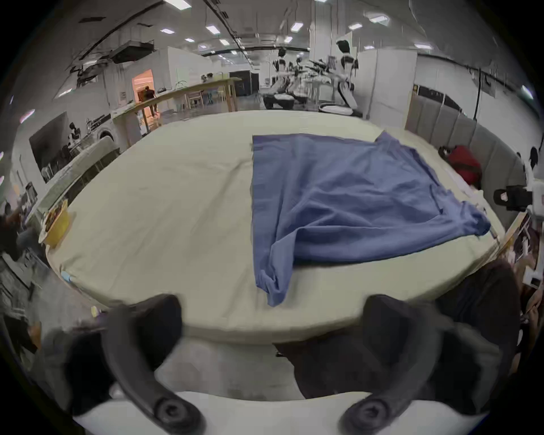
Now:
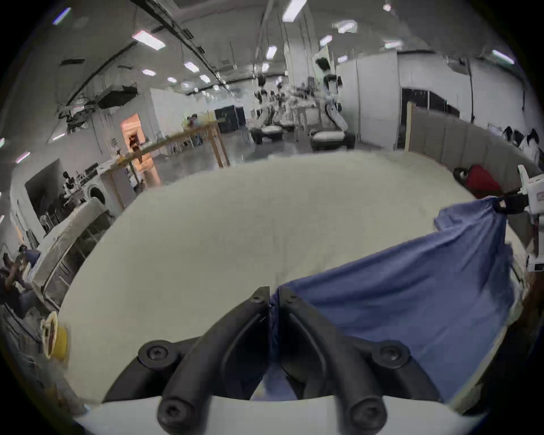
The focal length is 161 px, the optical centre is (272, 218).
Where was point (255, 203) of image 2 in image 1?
[267, 126]
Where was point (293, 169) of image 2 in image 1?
[299, 116]
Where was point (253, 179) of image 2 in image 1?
[265, 117]
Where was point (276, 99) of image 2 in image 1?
[293, 71]
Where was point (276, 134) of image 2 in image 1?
[287, 102]
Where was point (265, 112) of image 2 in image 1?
[280, 81]
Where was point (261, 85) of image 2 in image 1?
[281, 55]
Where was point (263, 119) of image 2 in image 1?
[277, 87]
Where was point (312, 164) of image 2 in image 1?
[316, 116]
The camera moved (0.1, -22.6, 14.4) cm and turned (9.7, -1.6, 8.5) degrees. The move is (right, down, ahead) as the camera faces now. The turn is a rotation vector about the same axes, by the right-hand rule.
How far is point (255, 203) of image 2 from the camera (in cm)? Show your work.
Same point in image 1: (267, 126)
Lens distortion: too large to triangulate
Depth by eye: about 52.7 cm
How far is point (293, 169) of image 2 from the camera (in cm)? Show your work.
Same point in image 1: (299, 116)
Lens distortion: too large to triangulate
Depth by eye: about 72.9 cm
